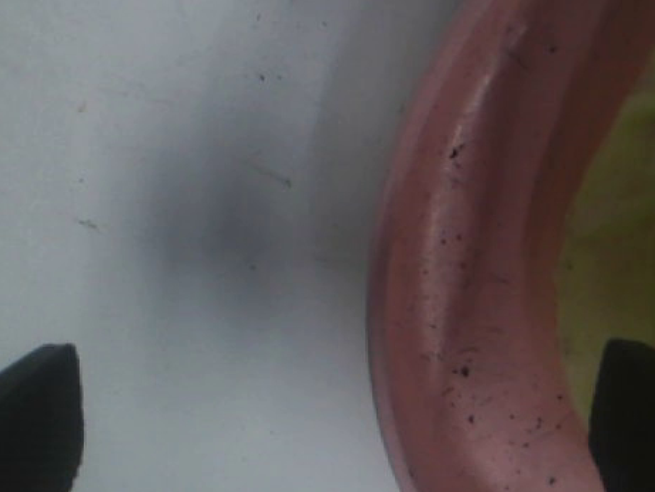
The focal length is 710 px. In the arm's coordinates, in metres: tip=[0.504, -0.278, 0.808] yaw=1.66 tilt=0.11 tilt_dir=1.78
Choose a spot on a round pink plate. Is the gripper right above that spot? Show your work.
Round pink plate: at (466, 324)
Where the gripper would land: (312, 272)
Error right in the picture ≈ 0.036 m
Error up in the picture ≈ -0.012 m
Picture right, in the arm's axes = (cos(yaw), sin(yaw)) = (cos(1.66), sin(1.66)) = (-0.089, 0.996)
Picture up, in the arm's axes = (-sin(yaw), cos(yaw)) = (-0.996, -0.089)
Move = error right × picture right + error up × picture up = 0.036 × (-0.089, 0.996) + (-0.012) × (-0.996, -0.089) = (0.009, 0.037) m
Target = tip + move = (0.504, -0.278) + (0.009, 0.037) = (0.513, -0.241) m
Distance to move = √(0.009² + 0.037²) = 0.038 m
Lined up (within 0.02 m)? 0.038 ≥ 0.02, so no
